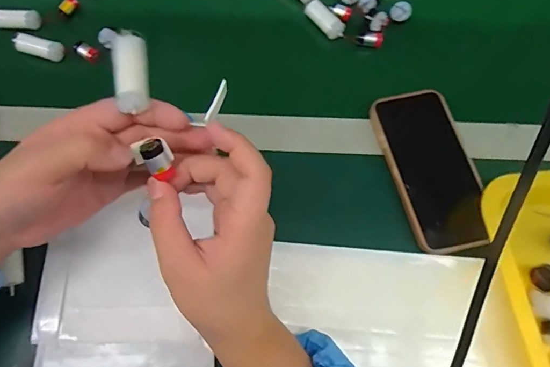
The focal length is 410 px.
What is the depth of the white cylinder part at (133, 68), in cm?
26.3
